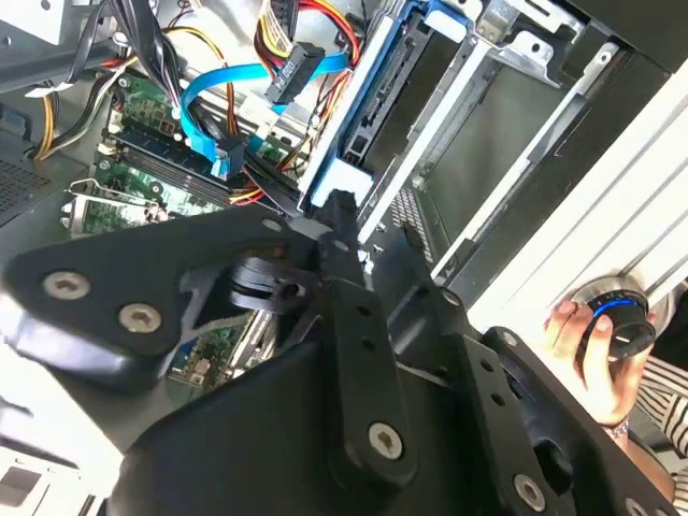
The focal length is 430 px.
hey which is further back, the surface at (x=467, y=155) or the surface at (x=396, y=395) The more distant is the surface at (x=467, y=155).
Please compare the surface at (x=603, y=362) and the surface at (x=186, y=22) and say which is nearer to the camera. Should be the surface at (x=186, y=22).
How far off is the surface at (x=607, y=187) from whoever took this picture? The camera is 36.9 cm from the surface at (x=607, y=187).
From the surface at (x=530, y=350), how far is the surface at (x=396, y=395)? Straight line: 6.1 cm.
So how far away from us is the surface at (x=530, y=350) in this picture? I'd say 11.6 cm.
Along the viewing direction, how far away is the surface at (x=521, y=54)? Approximately 17.3 cm.
